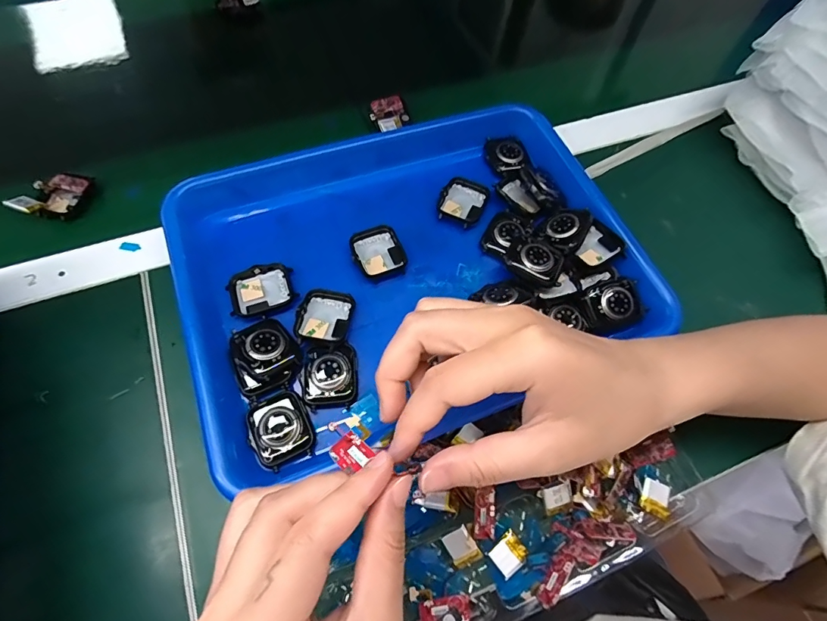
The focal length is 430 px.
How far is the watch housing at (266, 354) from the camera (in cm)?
28.5
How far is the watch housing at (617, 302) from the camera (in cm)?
31.8
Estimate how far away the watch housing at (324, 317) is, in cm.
30.4
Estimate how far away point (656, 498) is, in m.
0.279
